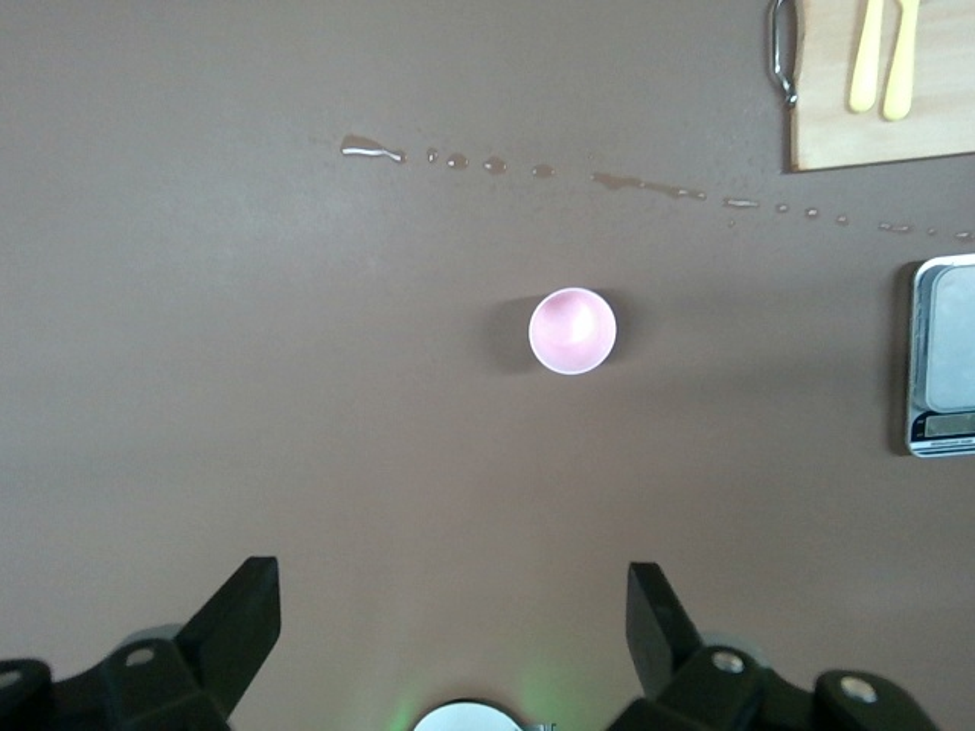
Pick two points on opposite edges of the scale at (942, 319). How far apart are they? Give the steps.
True span ~ 20.4 cm
Opposite edges: (940, 258), (940, 456)
Span in pixels = 456 - 258 = 198 px
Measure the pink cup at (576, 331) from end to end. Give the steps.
True span ~ 8.3 cm
Opposite edges: (529, 331), (616, 331)
Span in pixels = 616 - 529 = 87 px
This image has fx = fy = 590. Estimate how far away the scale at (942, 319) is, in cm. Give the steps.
Depth = focal length * true span / span in pixels = 590 * 20.4 / 198 = 60.8 cm
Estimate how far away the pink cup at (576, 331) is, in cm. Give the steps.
Depth = focal length * true span / span in pixels = 590 * 8.3 / 87 = 56.3 cm
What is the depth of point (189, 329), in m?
0.614
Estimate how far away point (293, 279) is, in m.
0.601
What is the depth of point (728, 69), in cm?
54.7
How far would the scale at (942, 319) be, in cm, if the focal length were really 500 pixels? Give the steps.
Depth = focal length * true span / span in pixels = 500 * 20.4 / 198 = 51.5 cm
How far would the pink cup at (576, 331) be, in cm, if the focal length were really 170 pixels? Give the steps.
Depth = focal length * true span / span in pixels = 170 * 8.3 / 87 = 16.2 cm
